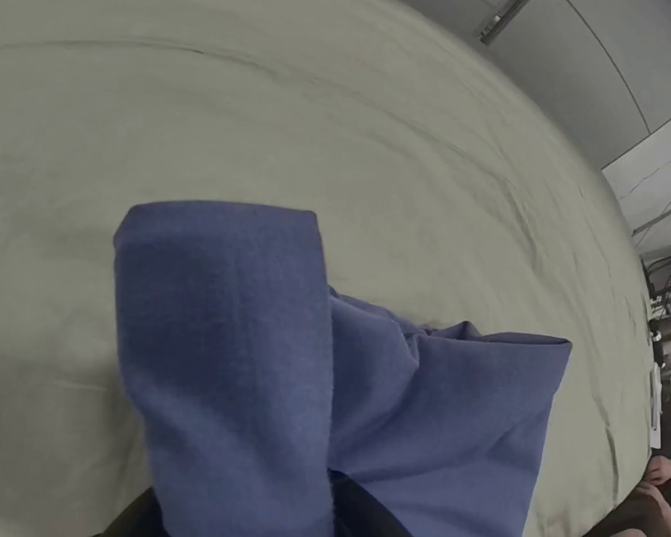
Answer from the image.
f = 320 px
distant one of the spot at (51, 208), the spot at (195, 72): spot at (195, 72)
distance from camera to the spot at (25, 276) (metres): 0.07
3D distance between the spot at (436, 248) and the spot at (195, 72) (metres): 0.16
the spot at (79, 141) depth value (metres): 0.10
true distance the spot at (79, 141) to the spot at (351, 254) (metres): 0.12
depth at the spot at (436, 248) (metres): 0.17
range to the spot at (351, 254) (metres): 0.14
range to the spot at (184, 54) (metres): 0.14
